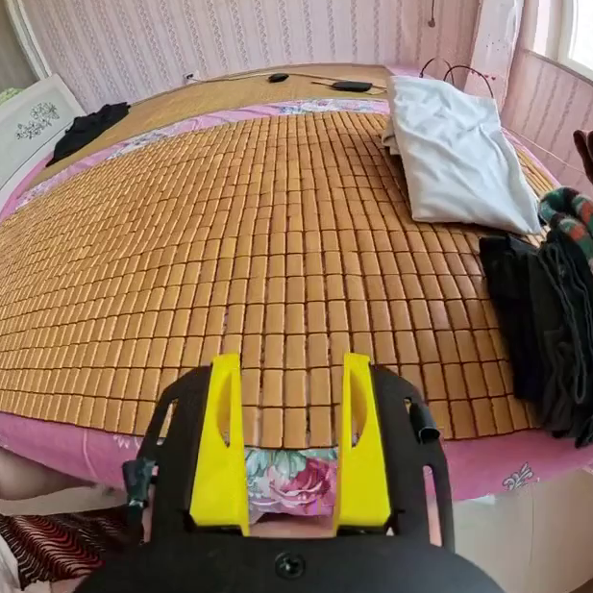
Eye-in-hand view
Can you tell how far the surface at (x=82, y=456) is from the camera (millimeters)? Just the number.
223
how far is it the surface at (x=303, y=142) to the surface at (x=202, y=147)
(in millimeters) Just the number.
256
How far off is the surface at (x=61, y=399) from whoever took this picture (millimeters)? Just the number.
255
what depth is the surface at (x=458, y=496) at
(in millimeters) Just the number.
192
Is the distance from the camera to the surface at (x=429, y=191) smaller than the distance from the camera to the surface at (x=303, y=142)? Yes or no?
yes
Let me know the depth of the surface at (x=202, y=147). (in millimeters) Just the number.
623
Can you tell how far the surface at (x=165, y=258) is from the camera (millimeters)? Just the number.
374
